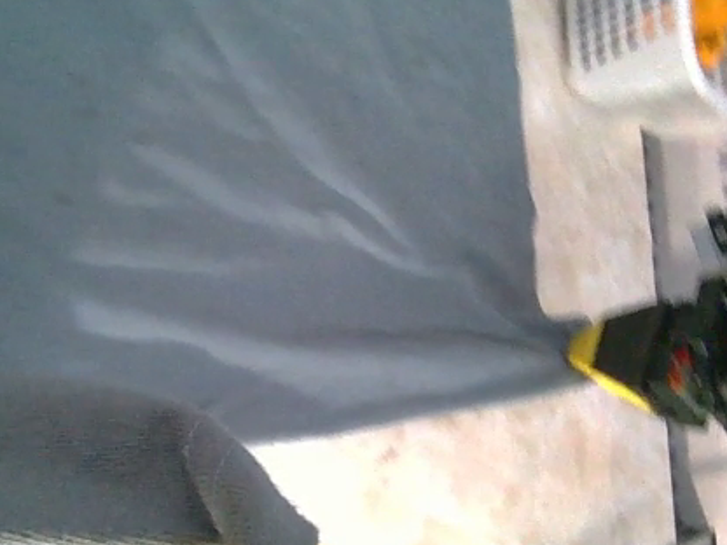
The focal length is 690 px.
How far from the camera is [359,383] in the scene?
0.387 meters

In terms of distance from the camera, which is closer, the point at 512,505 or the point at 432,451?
the point at 432,451

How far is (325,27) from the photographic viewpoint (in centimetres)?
41.0

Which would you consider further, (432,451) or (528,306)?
(528,306)

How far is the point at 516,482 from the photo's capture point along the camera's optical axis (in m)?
0.482

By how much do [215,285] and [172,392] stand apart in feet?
0.185

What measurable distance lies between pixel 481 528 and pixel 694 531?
363mm

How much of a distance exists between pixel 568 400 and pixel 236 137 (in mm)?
342

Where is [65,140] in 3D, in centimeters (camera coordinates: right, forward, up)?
(-12.6, 28.3, 5.6)

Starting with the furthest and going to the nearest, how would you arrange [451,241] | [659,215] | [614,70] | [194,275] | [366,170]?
1. [659,215]
2. [614,70]
3. [451,241]
4. [366,170]
5. [194,275]

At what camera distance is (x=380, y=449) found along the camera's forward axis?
392mm

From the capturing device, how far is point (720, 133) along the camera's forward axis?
2.206ft

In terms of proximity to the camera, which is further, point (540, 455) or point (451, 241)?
point (540, 455)

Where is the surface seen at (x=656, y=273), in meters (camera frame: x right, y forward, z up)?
(0.278, 0.696, -0.002)

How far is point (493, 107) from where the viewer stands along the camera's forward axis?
52.6 centimetres

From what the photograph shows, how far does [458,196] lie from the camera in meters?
0.480

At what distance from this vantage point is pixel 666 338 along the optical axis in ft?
1.326

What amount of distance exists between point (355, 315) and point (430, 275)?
7.4cm

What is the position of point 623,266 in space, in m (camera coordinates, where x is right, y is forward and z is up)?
(0.229, 0.646, 0.004)

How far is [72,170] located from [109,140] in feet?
0.078

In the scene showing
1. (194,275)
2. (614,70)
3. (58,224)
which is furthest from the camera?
(614,70)

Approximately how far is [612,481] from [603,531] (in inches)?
1.69

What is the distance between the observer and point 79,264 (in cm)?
27.9
